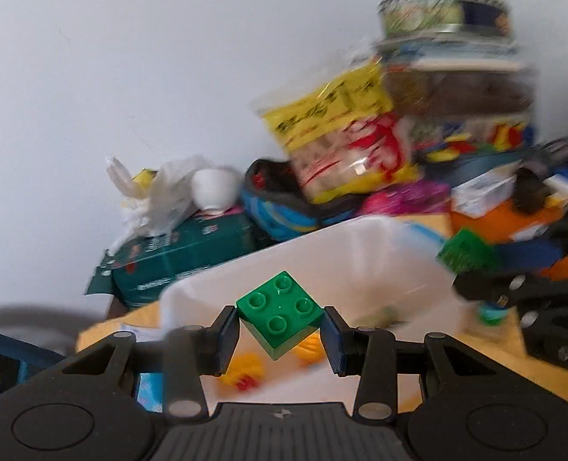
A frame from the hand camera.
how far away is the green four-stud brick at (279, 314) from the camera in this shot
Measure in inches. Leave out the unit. 5.8
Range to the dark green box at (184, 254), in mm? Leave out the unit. 518
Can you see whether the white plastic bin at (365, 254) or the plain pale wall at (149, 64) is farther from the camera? plain pale wall
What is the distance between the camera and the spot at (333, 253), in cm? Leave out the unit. 36.8
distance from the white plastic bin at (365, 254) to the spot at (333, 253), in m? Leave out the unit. 0.043
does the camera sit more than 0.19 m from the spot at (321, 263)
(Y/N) Y
